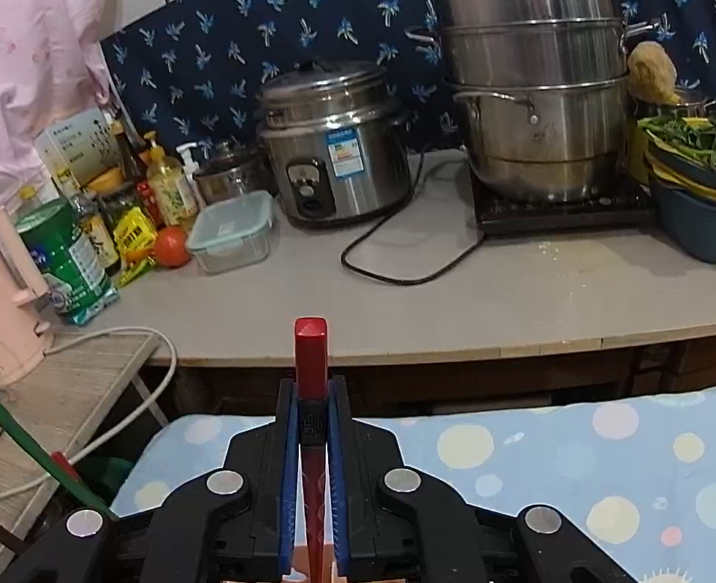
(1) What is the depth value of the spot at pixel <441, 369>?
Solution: 54.1 centimetres
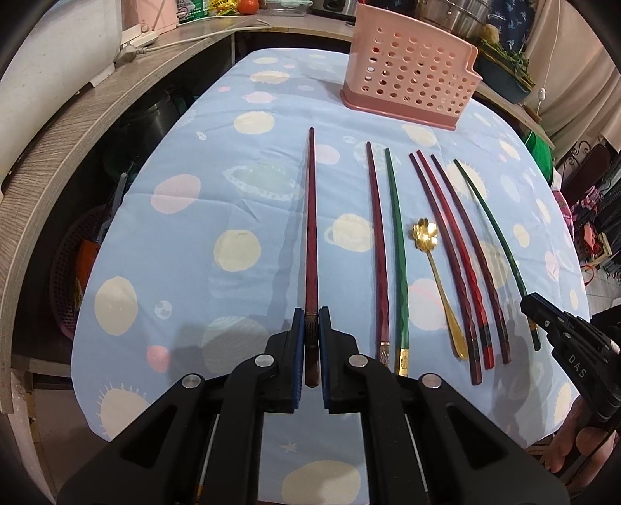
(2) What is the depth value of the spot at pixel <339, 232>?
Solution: 18.3 centimetres
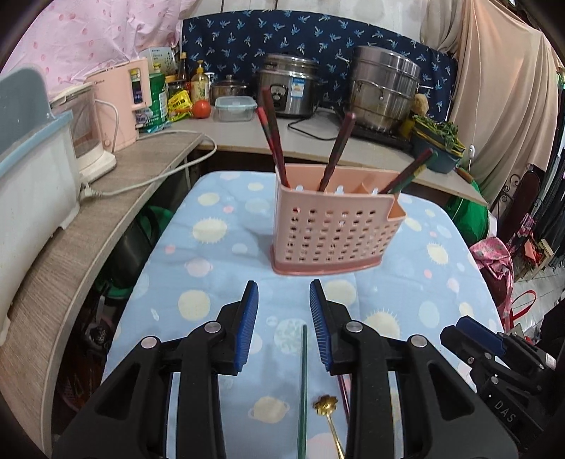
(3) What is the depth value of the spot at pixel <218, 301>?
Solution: 27.3 centimetres
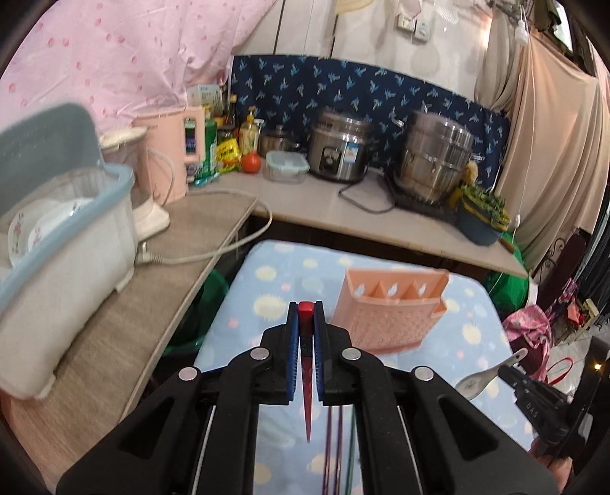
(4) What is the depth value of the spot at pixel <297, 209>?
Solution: 67.1 centimetres
